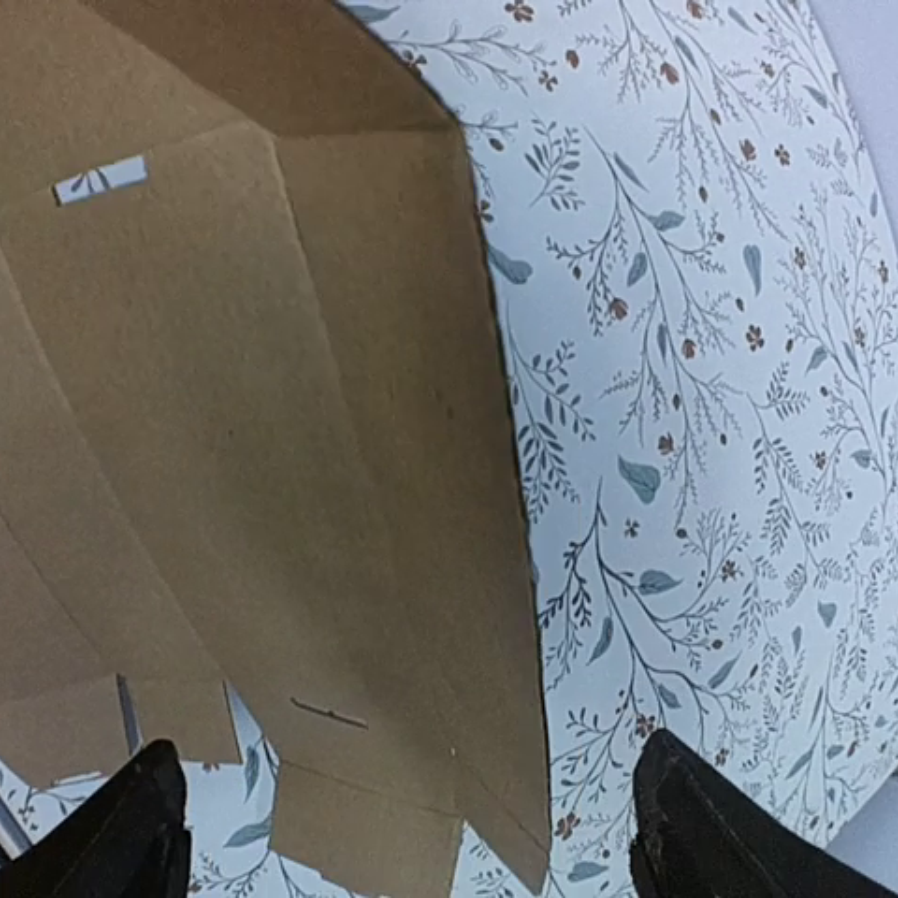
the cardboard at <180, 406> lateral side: left
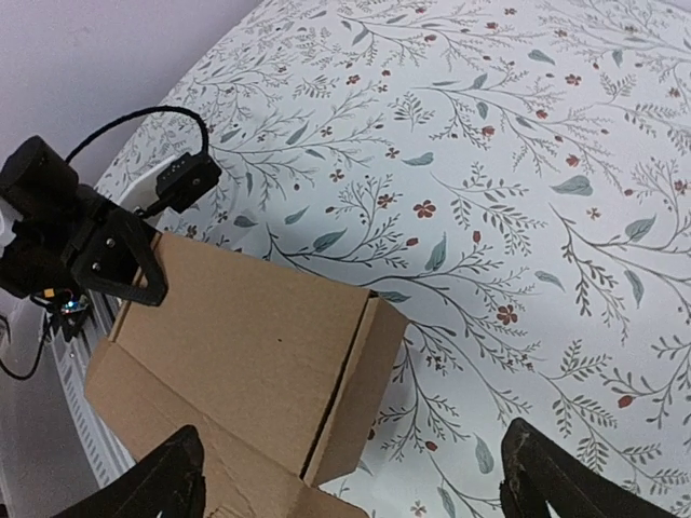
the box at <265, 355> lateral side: left
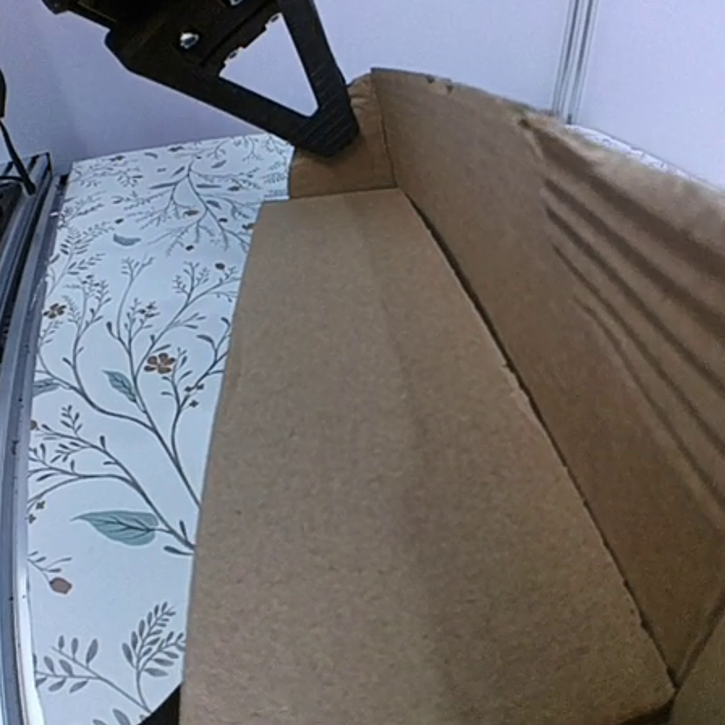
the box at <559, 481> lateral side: right
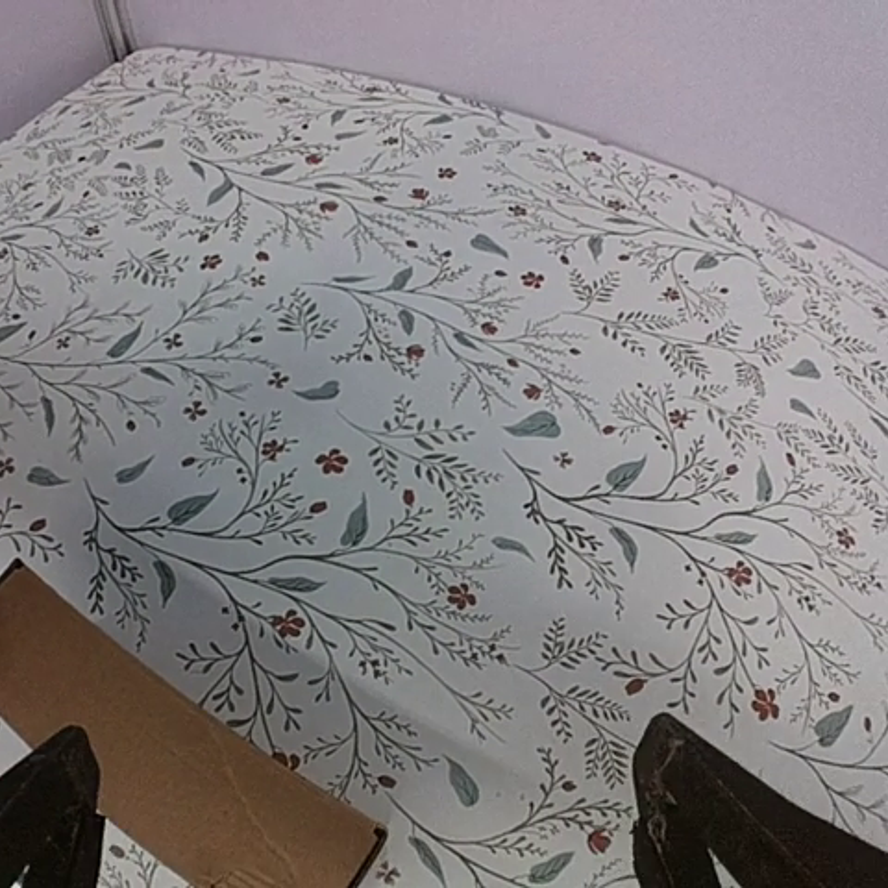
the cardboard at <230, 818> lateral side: left
